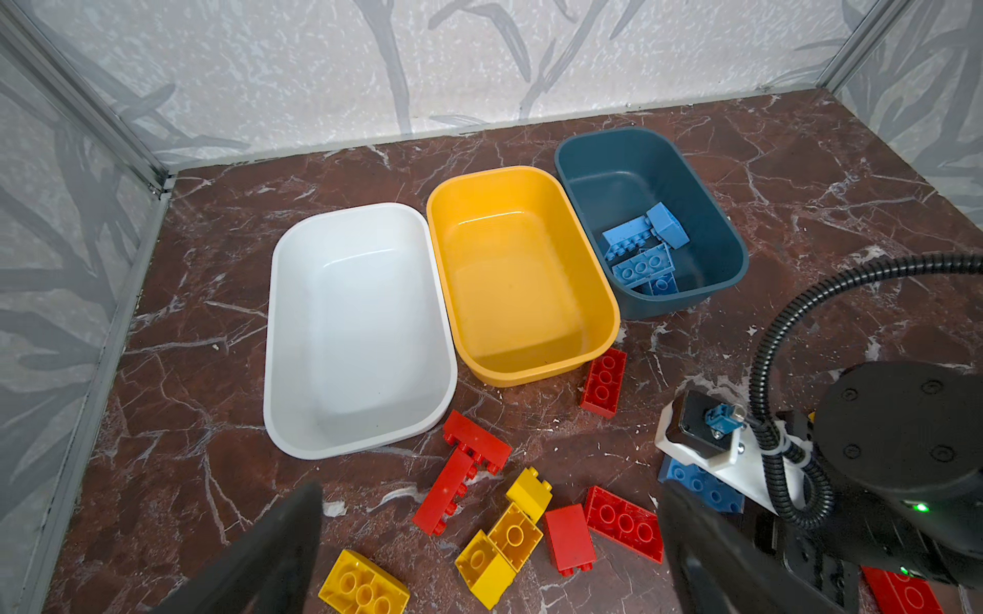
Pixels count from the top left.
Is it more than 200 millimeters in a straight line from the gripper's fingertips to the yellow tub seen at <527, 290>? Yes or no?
yes

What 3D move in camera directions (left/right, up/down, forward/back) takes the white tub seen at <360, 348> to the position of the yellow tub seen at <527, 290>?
right by 188 millimeters / up by 61 millimeters / forward by 36 millimeters

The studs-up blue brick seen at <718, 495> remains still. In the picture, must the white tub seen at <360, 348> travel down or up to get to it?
down

